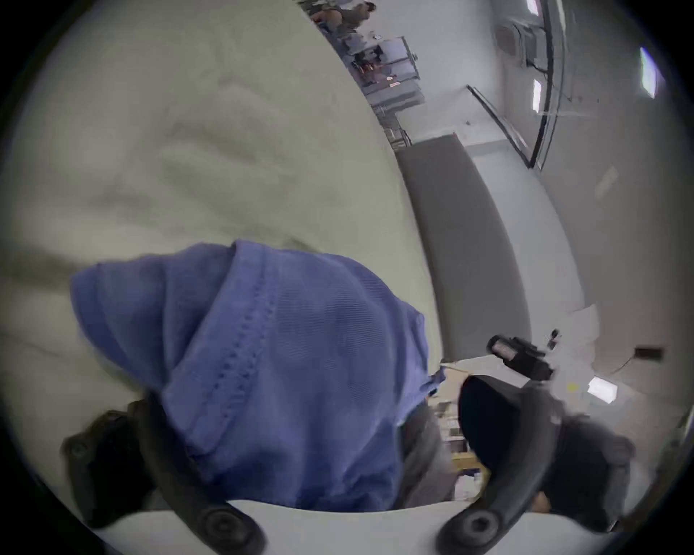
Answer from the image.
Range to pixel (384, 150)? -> From where the picture was taken, pixel (384, 150) is about 911 millimetres away.
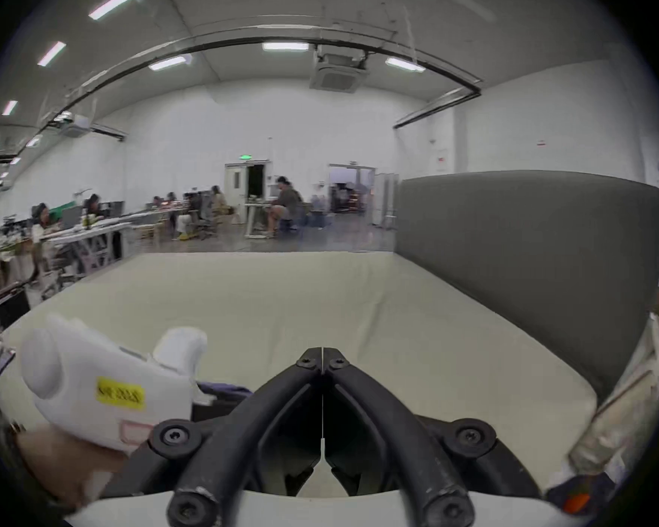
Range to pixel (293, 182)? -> From where the picture was taken, pixel (293, 182) is about 6662 millimetres away.
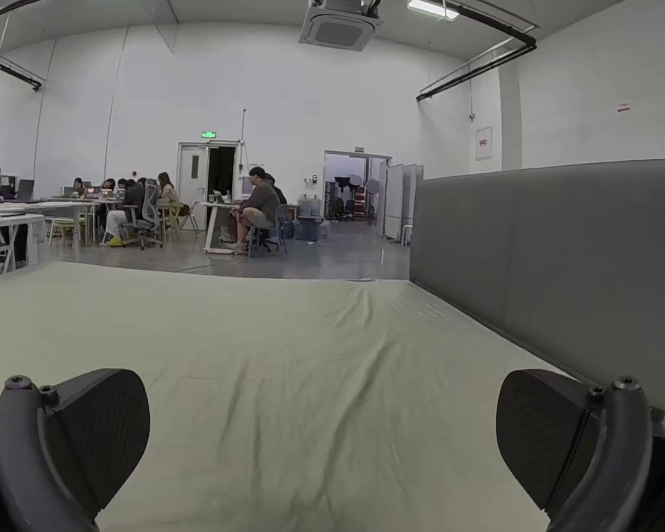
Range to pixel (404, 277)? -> From where the picture was taken, pixel (404, 277) is about 4035 millimetres away.
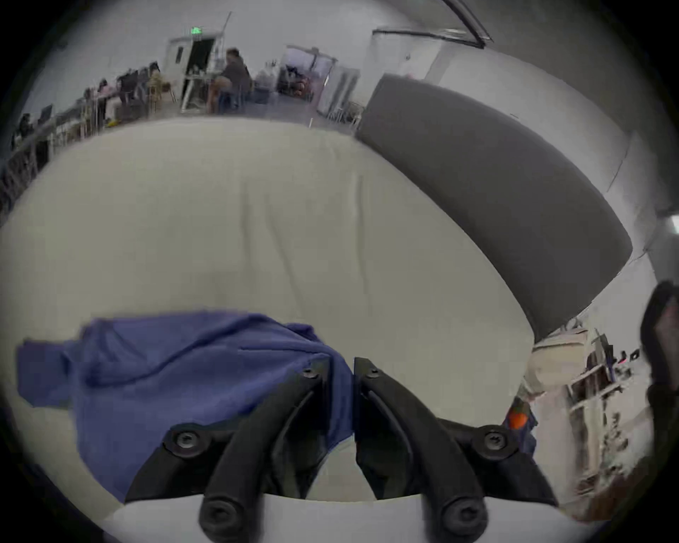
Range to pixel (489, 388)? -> From where the picture was taken, pixel (489, 388) is about 260 millimetres away.
